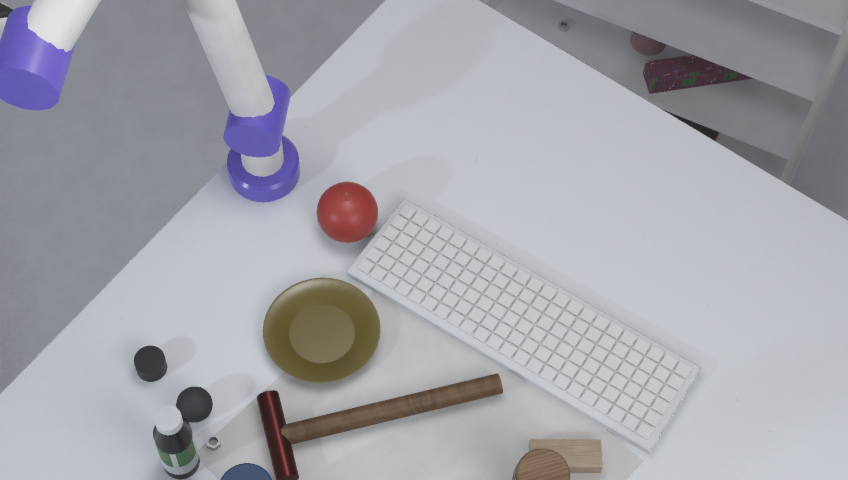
point [496, 385] depth (from camera) - 1.82 metres
sensor-to-bottle located at [175, 443] distance - 1.69 metres
point [740, 160] camera range - 2.02 metres
the block located at [574, 453] depth (from camera) - 1.79 metres
the hammer located at [358, 417] depth estimate - 1.80 metres
depth reading for point [411, 285] - 1.90 metres
depth at the plate located at [321, 330] - 1.87 metres
nearer the camera, point [696, 78] or point [622, 254] - point [622, 254]
